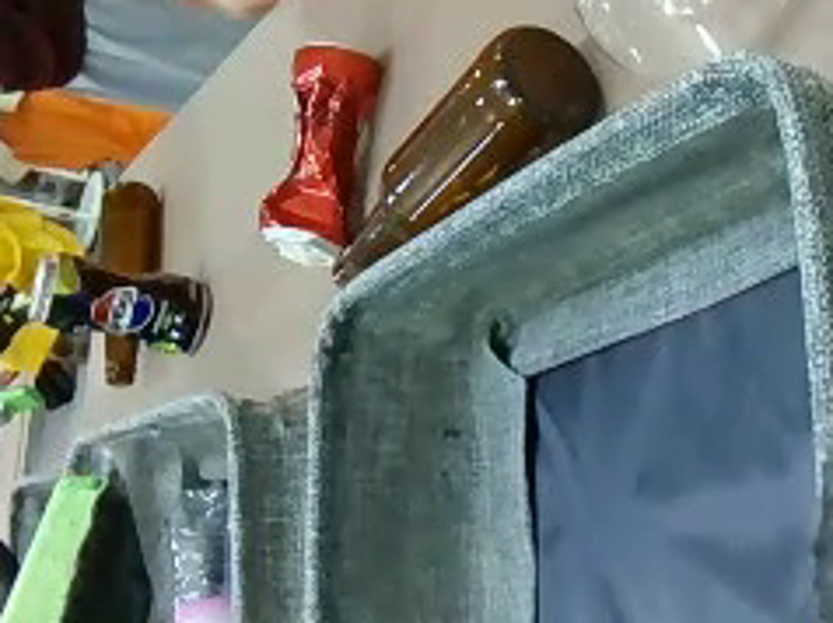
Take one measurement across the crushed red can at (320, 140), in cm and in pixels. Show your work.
Physical span ≈ 12.6 cm
Opposite edges: (299, 259), (338, 45)
Apparent span = √((338 - 299)² + (259 - 45)²) = 218 px
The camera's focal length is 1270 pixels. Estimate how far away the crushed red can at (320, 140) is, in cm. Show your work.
Distance from the camera = focal length × physical span / apparent span = 1270 × 12.6 / 218 = 73.4 cm
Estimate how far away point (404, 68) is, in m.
0.730
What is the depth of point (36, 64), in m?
2.333
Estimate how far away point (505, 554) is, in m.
0.508
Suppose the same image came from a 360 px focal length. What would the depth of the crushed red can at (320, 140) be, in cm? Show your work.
Distance from the camera = focal length × physical span / apparent span = 360 × 12.6 / 218 = 20.8 cm
